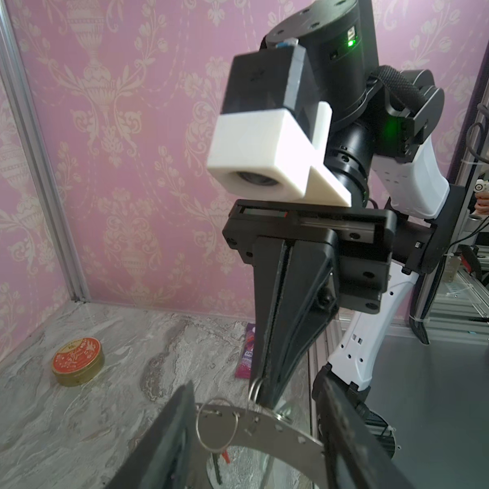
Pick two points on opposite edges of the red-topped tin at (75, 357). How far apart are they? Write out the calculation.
Physical span ≈ 10.0 cm
Opposite edges: (69, 342), (87, 381)
Span in the image = √((87 - 69)² + (381 - 342)²) = 43 px
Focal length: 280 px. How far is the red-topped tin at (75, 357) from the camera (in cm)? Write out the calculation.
Distance from the camera = focal length × physical span / span in the image = 280 × 10.0 / 43 = 65.1 cm
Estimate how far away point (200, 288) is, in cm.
83.3
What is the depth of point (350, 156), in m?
0.200
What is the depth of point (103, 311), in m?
0.797
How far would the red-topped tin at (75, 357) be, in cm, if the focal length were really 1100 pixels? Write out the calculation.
Distance from the camera = focal length × physical span / span in the image = 1100 × 10.0 / 43 = 255.8 cm
